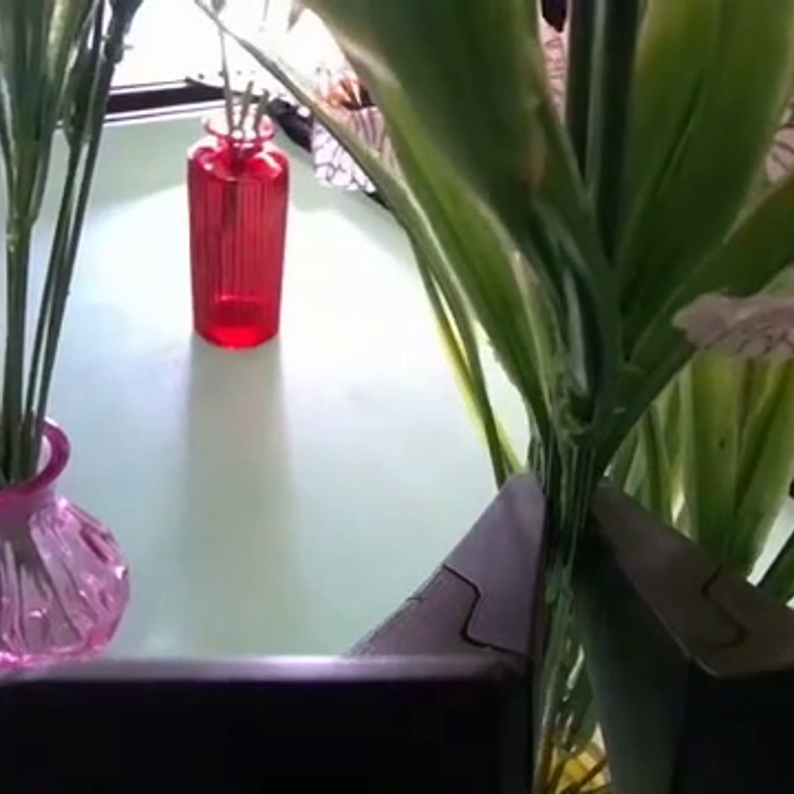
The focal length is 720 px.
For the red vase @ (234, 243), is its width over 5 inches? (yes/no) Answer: No
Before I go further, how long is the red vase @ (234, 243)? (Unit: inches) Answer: 5 inches
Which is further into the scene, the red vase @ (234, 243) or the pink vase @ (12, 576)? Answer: The red vase
